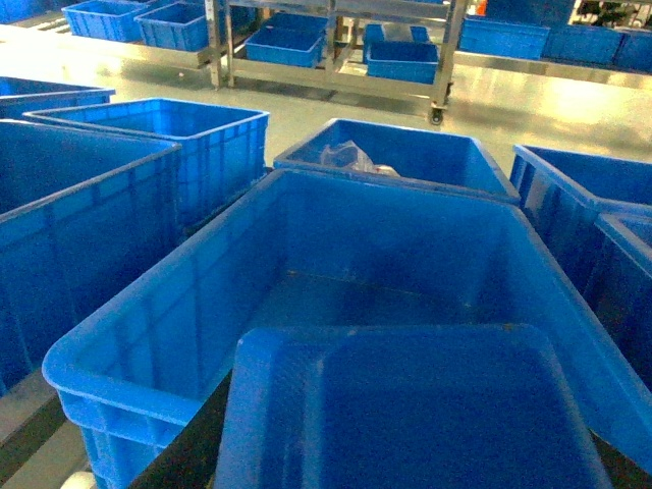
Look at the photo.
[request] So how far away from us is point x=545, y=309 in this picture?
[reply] 35.6 centimetres
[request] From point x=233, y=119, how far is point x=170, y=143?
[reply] 43.5 centimetres
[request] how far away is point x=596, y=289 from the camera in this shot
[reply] 50.8 centimetres
